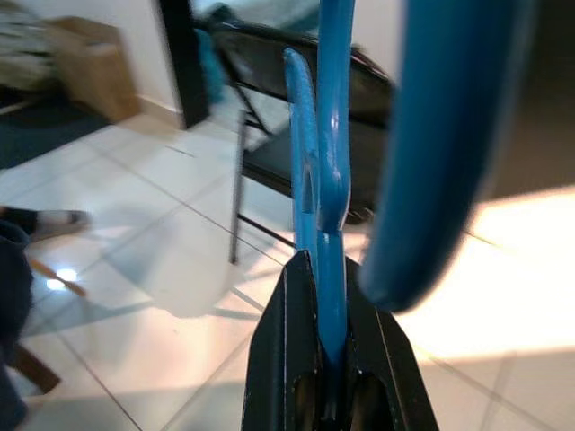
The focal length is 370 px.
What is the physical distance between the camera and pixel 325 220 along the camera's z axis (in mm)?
74

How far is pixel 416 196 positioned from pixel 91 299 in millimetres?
1154

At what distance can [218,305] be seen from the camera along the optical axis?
3.289ft

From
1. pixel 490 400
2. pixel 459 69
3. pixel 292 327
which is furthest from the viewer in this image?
pixel 490 400

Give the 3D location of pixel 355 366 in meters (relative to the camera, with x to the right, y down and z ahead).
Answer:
(0.013, 0.028, 0.065)

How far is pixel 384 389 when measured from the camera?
64 mm

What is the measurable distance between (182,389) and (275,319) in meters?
0.898

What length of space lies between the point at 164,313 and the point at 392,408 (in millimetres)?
1019

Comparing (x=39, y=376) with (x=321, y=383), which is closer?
(x=321, y=383)

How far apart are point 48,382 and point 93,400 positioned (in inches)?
4.58

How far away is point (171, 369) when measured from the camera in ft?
2.886

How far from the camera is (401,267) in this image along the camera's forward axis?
2.44 inches

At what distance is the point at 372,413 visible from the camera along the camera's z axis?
0.066 meters

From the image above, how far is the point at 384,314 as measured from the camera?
0.247ft

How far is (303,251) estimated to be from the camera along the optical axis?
0.094 meters

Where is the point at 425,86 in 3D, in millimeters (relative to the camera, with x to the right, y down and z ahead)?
(21, -18, 53)

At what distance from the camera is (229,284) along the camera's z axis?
1.054 meters

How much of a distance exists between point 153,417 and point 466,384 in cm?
69.5

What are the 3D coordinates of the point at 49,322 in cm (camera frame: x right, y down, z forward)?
(-63.1, 29.9, 97.5)

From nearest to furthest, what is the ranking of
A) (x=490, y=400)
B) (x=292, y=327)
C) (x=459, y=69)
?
(x=459, y=69) < (x=292, y=327) < (x=490, y=400)

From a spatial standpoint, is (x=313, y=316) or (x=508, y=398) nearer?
(x=313, y=316)
